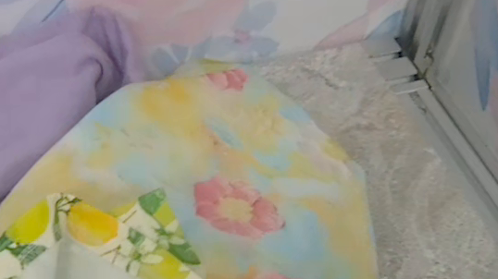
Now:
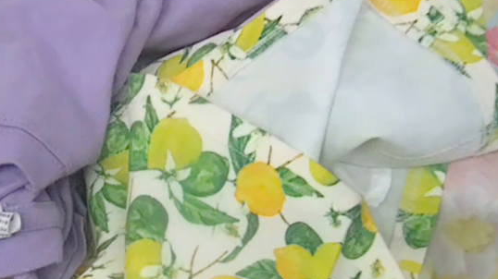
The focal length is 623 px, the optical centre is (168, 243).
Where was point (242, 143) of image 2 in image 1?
out of view
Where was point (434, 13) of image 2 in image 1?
[134, 234]
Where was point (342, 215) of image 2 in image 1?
out of view
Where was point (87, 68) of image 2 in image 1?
out of view
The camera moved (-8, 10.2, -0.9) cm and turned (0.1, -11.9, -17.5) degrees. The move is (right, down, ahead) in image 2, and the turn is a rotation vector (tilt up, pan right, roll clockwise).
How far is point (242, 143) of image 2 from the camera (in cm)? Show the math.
Match in image 1: out of view, so can't triangulate
Estimated depth ≈ 26.6 cm
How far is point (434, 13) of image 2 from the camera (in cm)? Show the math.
Match in image 1: (134, 234)
Lens distortion: small, but non-square pixels can throw off triangulation
Estimated depth ≈ 28.8 cm
